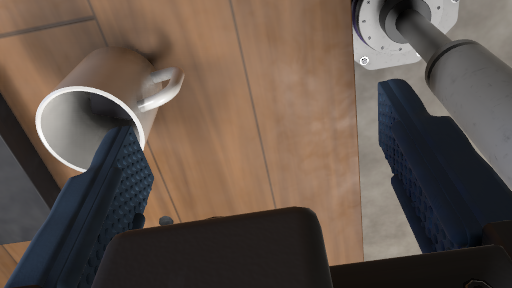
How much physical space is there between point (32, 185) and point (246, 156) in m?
0.245

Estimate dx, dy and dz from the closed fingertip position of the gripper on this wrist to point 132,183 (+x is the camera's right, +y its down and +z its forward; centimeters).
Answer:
(-4.7, 1.9, -1.1)

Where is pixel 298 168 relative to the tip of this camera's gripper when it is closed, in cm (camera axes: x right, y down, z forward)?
(5.1, 3.4, 31.9)

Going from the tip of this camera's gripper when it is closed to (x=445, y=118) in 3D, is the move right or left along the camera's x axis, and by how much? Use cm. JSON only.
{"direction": "right", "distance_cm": 5.6}

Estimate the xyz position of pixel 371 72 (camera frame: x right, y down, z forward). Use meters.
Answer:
(0.366, -0.227, 1.250)

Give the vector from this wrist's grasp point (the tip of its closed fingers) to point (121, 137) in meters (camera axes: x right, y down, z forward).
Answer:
(-0.051, 0.002, -0.011)

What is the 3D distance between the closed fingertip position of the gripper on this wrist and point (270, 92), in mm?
266

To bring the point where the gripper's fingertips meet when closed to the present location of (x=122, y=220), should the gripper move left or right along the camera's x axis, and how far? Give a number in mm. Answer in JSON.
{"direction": "left", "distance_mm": 45}

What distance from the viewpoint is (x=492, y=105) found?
0.562m

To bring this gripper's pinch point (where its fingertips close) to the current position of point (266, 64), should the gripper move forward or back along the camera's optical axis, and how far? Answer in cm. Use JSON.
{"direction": "forward", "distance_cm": 24.3}

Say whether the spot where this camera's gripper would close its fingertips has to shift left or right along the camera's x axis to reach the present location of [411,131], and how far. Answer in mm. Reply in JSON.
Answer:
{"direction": "right", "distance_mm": 46}

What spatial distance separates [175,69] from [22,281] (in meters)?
0.285

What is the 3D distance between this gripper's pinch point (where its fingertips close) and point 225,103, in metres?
0.273

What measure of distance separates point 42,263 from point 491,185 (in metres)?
0.112

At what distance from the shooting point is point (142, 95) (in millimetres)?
350

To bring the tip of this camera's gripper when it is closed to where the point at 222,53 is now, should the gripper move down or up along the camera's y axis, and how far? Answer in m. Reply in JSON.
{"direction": "up", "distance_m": 0.086}

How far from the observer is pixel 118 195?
13.4 centimetres

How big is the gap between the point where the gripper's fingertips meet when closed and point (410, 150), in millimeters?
64

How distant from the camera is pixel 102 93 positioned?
0.312m

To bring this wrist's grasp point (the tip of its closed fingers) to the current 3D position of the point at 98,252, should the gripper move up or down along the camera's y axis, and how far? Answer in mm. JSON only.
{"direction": "down", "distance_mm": 36}
